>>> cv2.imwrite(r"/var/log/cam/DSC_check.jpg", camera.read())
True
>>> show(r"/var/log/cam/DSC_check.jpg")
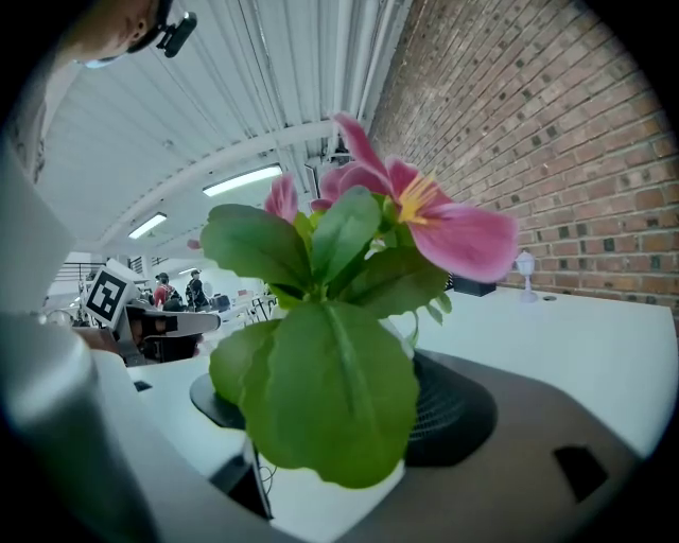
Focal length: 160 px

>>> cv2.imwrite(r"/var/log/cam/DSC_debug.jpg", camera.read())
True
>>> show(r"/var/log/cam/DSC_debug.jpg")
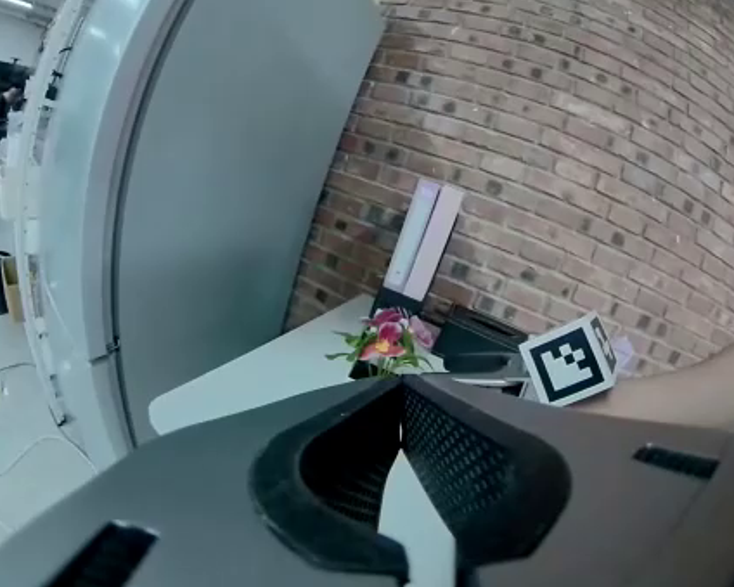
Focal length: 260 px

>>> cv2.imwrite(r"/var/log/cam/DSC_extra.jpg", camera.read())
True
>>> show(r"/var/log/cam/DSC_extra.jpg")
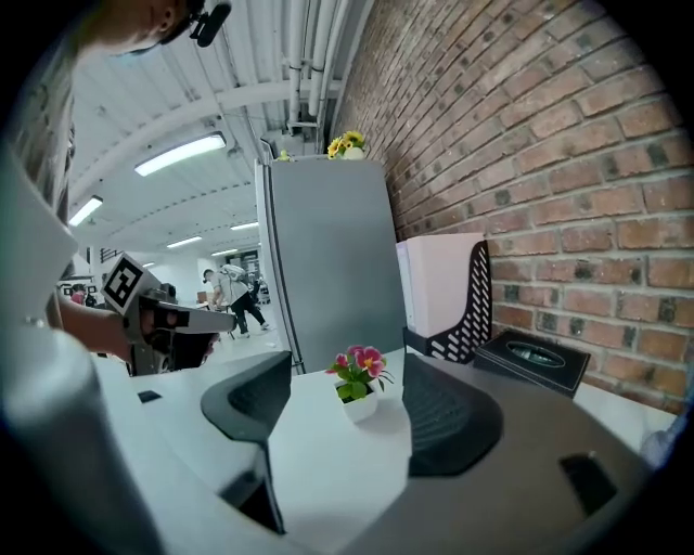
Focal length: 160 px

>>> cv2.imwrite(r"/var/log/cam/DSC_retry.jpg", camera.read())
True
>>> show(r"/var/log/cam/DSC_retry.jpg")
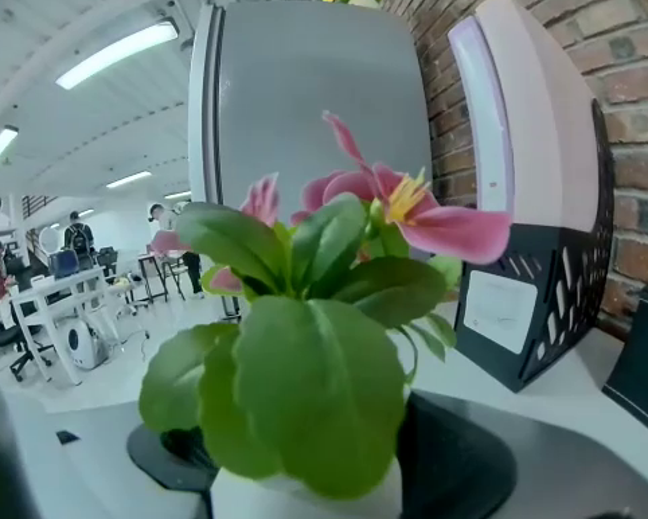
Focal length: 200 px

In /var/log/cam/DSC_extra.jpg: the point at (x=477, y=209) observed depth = 0.4 m
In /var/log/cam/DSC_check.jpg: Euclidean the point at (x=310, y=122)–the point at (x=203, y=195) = 2.4 m
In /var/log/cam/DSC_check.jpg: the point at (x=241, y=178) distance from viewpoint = 1.9 m
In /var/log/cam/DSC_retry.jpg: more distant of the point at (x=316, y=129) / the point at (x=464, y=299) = the point at (x=316, y=129)
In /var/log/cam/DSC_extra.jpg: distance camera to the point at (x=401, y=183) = 0.7 m
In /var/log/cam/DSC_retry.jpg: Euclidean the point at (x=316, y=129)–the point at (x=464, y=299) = 0.4 m
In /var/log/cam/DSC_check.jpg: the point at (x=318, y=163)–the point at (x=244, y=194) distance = 1.8 m
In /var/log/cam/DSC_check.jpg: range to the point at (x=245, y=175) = 1.9 m
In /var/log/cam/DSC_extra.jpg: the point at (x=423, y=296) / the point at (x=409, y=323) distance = 0.1 m
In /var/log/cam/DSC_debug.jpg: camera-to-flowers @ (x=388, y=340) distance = 0.3 m
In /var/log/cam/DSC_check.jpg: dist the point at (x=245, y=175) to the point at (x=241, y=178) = 0.1 m
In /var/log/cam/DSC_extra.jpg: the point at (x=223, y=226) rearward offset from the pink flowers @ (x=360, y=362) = 3.3 m
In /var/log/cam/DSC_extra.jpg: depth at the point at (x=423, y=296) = 0.3 m
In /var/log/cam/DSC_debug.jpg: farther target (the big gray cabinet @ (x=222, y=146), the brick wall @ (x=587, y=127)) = the brick wall
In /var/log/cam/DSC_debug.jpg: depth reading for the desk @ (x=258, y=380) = 0.4 m
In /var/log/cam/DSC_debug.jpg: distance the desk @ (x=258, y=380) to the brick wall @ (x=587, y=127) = 0.9 m
